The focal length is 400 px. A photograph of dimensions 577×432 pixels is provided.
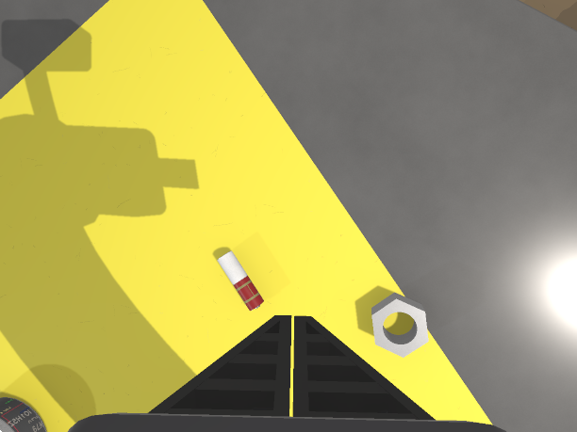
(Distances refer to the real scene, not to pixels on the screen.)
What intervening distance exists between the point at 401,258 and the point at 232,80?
198 mm

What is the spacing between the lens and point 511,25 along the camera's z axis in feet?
0.94

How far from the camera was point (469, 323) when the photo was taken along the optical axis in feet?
1.00

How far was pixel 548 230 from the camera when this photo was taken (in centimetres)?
29.0

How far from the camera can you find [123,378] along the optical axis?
14.35 inches

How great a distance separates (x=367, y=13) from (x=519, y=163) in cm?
16.0

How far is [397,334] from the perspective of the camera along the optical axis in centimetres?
31.5

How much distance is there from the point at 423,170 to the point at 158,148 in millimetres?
220

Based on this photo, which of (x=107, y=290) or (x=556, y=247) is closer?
(x=556, y=247)

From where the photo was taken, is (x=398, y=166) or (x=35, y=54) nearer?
(x=398, y=166)

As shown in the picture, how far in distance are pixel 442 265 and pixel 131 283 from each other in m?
0.27

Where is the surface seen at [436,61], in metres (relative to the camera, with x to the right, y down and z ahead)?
(0.110, -0.116, 0.298)

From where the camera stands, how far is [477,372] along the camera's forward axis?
30.5cm

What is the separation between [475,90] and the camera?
29.4 cm

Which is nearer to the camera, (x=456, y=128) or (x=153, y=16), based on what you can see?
(x=456, y=128)

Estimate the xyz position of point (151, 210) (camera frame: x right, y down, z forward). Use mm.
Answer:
(-120, -5, 349)

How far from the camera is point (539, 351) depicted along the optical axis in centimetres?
29.6
